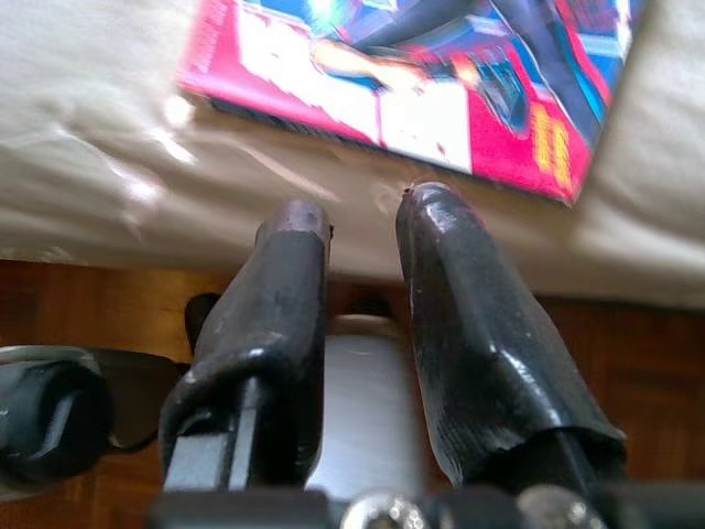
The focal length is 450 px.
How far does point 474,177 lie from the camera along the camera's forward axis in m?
0.23

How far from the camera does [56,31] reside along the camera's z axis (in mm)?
251

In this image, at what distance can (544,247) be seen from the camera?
24.6cm

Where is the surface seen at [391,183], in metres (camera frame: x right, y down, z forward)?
(0.023, -0.042, 0.240)

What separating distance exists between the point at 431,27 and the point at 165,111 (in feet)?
0.50

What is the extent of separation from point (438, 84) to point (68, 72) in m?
0.21

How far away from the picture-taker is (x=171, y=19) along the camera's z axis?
244 millimetres

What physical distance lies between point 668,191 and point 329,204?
17.7 cm

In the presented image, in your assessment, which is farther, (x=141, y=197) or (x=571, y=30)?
(x=141, y=197)

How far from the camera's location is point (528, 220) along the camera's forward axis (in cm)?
23.9

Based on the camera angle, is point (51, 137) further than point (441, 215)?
Yes

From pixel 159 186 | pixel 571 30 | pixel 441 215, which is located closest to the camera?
pixel 441 215

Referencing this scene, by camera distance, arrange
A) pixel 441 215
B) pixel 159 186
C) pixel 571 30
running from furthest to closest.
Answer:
pixel 159 186 → pixel 571 30 → pixel 441 215

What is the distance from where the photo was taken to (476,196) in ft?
0.78

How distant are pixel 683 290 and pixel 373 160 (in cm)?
19.4

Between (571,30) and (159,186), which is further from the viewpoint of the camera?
(159,186)

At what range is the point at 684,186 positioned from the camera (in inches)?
8.76

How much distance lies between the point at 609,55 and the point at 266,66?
0.18m

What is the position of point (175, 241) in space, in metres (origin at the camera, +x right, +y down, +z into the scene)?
(-0.110, -0.012, 0.281)

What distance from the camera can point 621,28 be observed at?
8.61 inches

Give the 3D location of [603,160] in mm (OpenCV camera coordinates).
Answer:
(131, -52, 226)

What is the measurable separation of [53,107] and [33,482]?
0.25 metres

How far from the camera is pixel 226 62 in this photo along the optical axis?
238 millimetres
